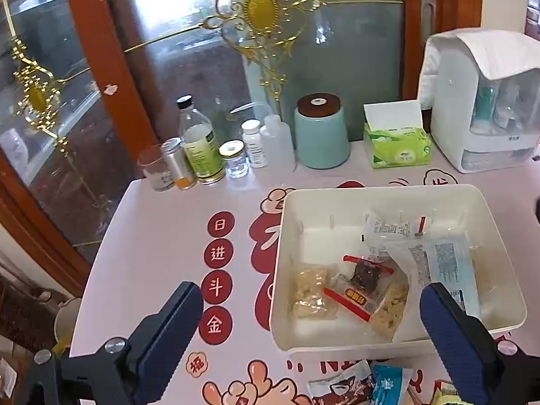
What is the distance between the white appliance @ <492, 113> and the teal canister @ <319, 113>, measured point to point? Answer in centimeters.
34.6 cm.
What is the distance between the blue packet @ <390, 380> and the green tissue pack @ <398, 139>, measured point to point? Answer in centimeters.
43.9 cm.
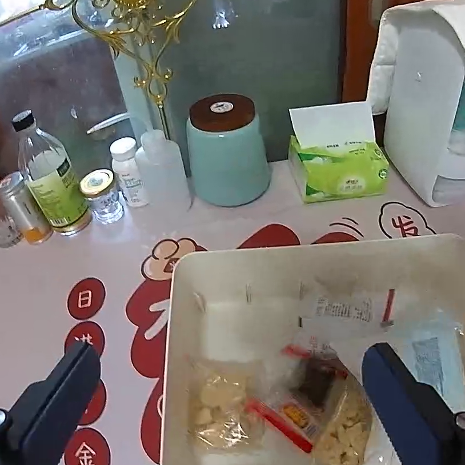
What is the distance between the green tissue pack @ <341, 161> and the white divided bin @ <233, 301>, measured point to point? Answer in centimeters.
23.7 cm.
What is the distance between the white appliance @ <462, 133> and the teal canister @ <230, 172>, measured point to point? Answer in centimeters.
32.6 cm.
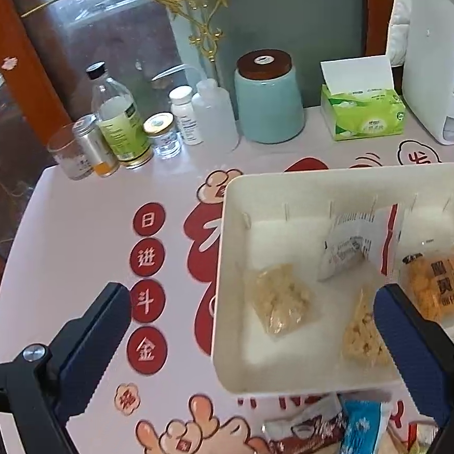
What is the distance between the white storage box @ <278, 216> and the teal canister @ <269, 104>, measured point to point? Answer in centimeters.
17.5 cm.
